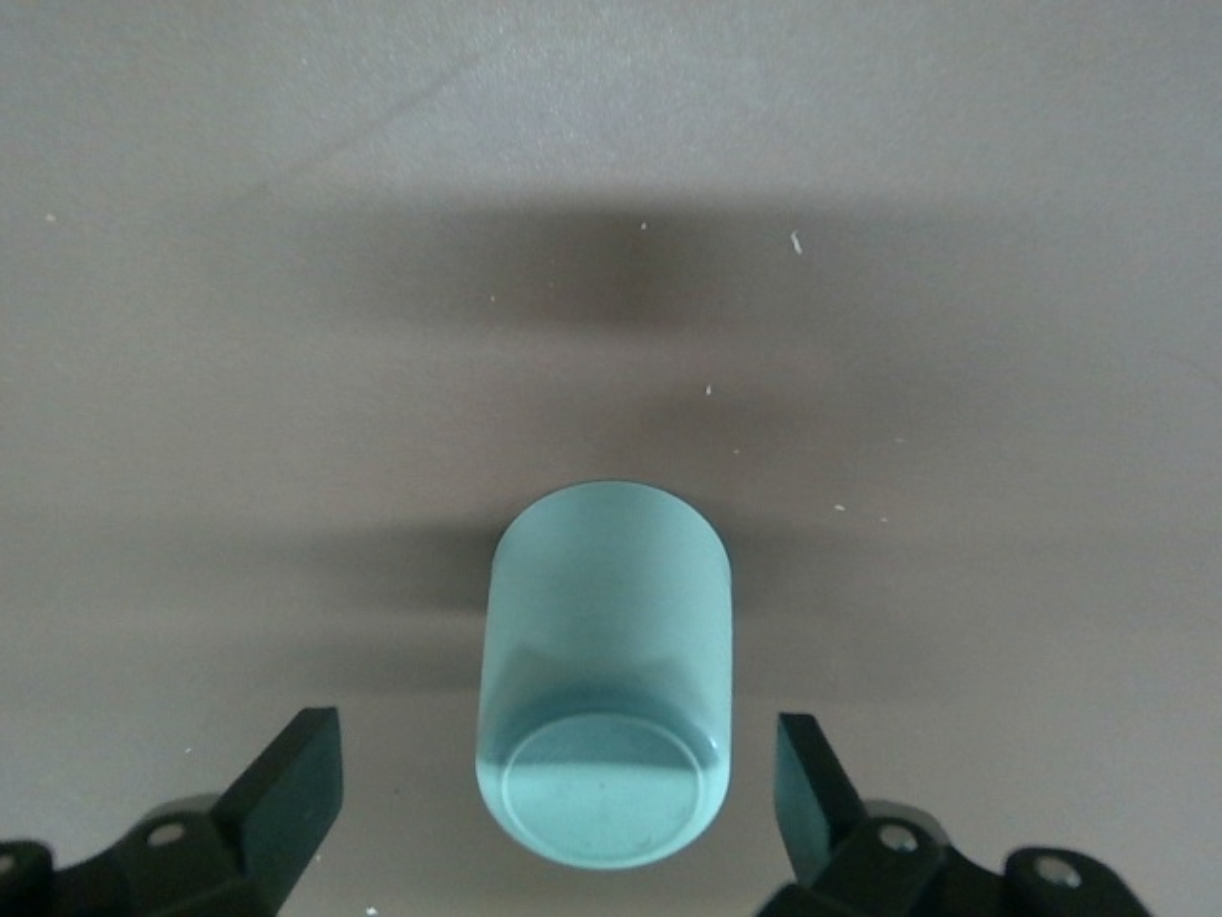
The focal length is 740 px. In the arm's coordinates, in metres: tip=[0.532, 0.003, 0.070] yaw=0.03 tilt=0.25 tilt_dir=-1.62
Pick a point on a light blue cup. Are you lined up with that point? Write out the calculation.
Light blue cup: pixel (604, 686)
Where the gripper would land: (567, 730)
Error right in the image ~ 0.010 m
Error up in the image ~ 0.018 m
Image right, in the arm's axes = (cos(yaw), sin(yaw)) = (cos(0.03), sin(0.03)) = (1.000, 0.030)
Image up, in the arm's axes = (-sin(yaw), cos(yaw)) = (-0.030, 1.000)
Move = error right * image right + error up * image up = 0.010 * (1.000, 0.030) + 0.018 * (-0.030, 1.000) = (0.009, 0.018) m
Target = tip + move = (0.532, 0.003) + (0.009, 0.018) = (0.541, 0.021) m
Distance to move = sqrt(0.009**2 + 0.018**2) = 0.02012 m
Lined up (within 0.02 m)? 0.02012 >= 0.02, so no
